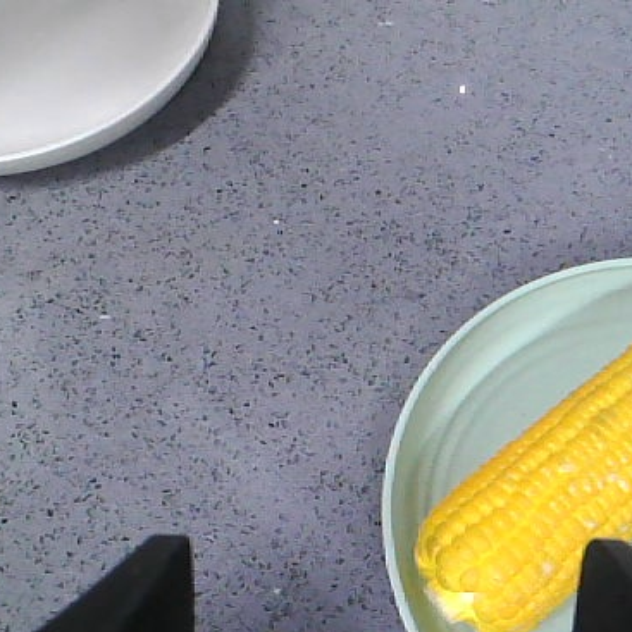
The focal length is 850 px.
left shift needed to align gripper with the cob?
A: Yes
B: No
B
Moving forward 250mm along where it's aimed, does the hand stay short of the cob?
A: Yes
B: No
B
